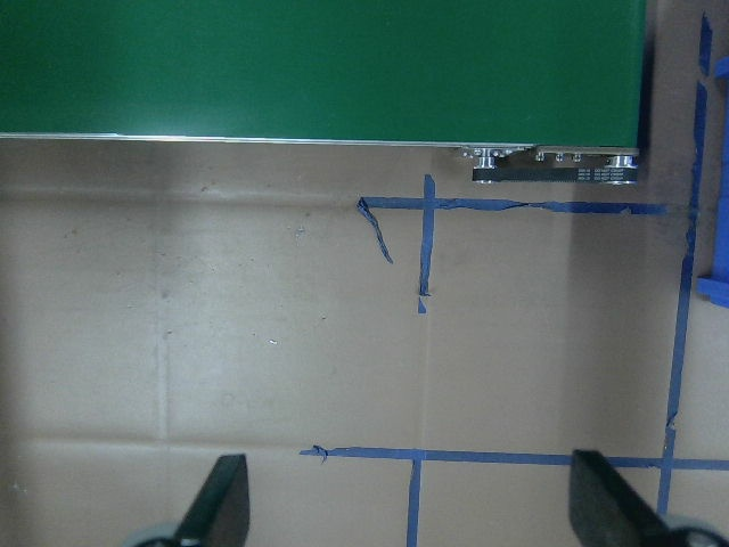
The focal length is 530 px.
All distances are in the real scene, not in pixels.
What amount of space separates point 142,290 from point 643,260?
465 mm

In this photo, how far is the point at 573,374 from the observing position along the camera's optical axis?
0.50 meters

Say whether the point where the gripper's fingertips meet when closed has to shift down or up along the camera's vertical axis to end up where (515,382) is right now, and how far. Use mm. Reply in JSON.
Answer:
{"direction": "down", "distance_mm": 45}

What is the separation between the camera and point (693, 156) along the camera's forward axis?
47.2 centimetres

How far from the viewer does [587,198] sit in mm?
479

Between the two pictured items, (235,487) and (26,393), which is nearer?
(235,487)

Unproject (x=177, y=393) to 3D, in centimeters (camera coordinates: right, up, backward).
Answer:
(-18.3, -11.6, -51.0)

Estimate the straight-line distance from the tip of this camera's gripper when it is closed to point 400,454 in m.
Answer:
0.37

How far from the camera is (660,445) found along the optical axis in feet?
1.65

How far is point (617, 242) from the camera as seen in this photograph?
48.3cm

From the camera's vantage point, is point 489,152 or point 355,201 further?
point 355,201

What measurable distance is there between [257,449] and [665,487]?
0.39m

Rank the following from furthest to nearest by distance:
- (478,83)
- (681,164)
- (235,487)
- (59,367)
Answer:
(59,367)
(681,164)
(478,83)
(235,487)

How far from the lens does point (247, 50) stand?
0.41 meters

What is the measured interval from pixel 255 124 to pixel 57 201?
0.22 metres

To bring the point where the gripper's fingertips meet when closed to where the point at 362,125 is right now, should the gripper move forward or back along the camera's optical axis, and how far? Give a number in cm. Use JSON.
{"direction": "forward", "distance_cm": 24.6}

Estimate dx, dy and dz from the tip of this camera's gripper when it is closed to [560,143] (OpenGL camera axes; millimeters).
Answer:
(136, 157, -242)

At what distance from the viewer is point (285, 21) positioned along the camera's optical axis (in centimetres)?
40.3

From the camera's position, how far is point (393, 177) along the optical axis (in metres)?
0.48

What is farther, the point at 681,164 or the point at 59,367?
the point at 59,367

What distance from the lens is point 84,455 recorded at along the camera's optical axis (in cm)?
52.0

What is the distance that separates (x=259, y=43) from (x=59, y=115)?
0.546 feet

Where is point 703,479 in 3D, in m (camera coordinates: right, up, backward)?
(0.323, -0.197, -0.505)

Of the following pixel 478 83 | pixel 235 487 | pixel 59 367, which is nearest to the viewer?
pixel 235 487

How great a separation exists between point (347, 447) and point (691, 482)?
33.2 centimetres

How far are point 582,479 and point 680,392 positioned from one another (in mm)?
437

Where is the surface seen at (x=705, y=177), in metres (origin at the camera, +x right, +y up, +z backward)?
(0.304, 0.087, -0.474)
